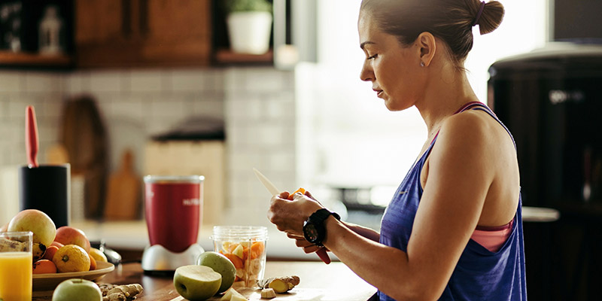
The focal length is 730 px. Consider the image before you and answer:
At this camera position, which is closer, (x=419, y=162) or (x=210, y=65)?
(x=419, y=162)

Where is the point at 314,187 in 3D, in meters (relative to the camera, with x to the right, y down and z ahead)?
(0.07, 0.19, 3.75)

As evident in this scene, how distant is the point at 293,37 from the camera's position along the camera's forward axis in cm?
359

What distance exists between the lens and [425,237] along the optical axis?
49.6 inches

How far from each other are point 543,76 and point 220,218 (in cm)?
181

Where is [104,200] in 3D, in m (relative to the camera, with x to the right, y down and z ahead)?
(-1.12, 0.29, 4.18)

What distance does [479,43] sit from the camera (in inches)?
144

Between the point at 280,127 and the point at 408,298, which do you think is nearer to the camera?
the point at 408,298

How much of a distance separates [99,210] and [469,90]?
3.12 m

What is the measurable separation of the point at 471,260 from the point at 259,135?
7.95 feet

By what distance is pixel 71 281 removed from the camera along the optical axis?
1.28 m

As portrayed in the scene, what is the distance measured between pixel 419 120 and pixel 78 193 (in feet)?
6.22

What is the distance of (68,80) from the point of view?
428cm

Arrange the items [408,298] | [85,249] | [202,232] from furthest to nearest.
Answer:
[202,232] > [85,249] > [408,298]

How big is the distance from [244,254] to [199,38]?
2.23 m

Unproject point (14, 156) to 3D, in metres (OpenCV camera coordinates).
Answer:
(-1.59, 0.04, 4.03)

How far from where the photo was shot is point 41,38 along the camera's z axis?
396 centimetres

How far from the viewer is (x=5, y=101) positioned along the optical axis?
13.0 feet

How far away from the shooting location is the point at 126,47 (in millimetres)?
3797

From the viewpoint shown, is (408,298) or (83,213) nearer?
(408,298)

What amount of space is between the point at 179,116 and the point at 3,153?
3.18 ft

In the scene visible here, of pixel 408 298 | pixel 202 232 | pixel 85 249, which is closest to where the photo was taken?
pixel 408 298

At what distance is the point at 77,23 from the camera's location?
154 inches
